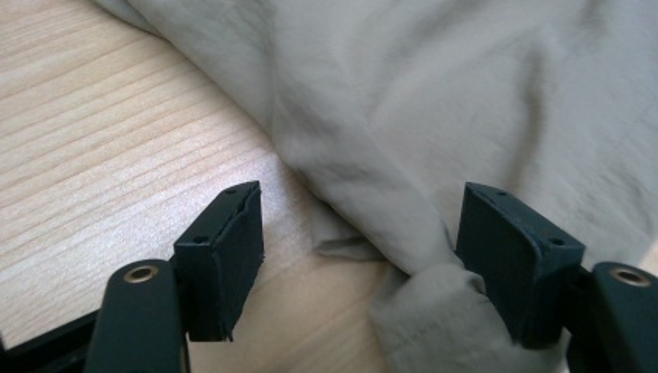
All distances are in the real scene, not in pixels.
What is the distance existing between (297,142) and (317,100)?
13 mm

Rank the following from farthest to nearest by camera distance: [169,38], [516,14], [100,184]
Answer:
1. [516,14]
2. [169,38]
3. [100,184]

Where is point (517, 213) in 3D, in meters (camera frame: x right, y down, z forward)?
(0.043, 0.006, 0.077)

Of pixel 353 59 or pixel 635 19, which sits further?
pixel 635 19

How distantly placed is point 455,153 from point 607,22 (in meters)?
0.123

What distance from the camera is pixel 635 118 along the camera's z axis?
131mm

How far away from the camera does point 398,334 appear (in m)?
0.083

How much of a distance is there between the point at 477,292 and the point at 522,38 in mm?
125

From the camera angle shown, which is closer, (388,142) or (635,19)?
(388,142)

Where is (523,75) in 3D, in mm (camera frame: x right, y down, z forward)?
(80, -46, 138)

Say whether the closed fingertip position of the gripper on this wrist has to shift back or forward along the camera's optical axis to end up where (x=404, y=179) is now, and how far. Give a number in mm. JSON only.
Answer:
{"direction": "back", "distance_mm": 19}

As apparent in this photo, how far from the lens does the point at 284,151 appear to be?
98mm

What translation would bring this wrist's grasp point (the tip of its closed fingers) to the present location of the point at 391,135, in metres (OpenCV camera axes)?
(0.012, -0.025, 0.002)

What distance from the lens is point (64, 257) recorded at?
10.2 centimetres

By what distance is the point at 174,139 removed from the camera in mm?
122

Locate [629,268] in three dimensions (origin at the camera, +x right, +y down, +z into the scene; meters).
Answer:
(0.057, 0.015, 0.063)

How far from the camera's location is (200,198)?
114 mm

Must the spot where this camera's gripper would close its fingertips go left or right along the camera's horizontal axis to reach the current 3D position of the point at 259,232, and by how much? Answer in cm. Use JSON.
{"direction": "left", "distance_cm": 3.0}

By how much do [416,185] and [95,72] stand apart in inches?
5.10

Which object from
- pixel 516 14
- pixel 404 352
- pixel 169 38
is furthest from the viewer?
pixel 516 14

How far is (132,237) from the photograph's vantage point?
0.107 metres

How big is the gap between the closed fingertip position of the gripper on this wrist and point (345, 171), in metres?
0.025

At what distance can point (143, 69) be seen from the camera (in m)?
0.133

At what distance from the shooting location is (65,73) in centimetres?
12.9

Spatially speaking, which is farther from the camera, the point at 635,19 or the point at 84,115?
the point at 635,19

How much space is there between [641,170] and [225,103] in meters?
0.151
